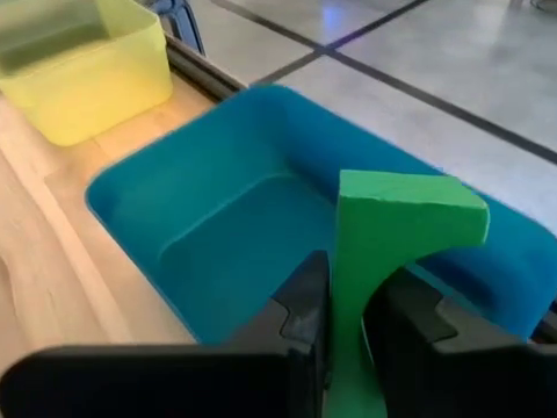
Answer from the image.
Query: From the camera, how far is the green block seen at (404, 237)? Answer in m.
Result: It's 0.076 meters away.
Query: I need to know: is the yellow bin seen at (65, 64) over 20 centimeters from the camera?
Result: yes
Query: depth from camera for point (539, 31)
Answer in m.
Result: Approximately 1.997 meters.
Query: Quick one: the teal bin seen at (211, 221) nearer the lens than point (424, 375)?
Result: no
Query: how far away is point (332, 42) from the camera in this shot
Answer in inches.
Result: 82.5 inches.
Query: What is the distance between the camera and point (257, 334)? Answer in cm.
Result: It's 6.1 centimeters away.
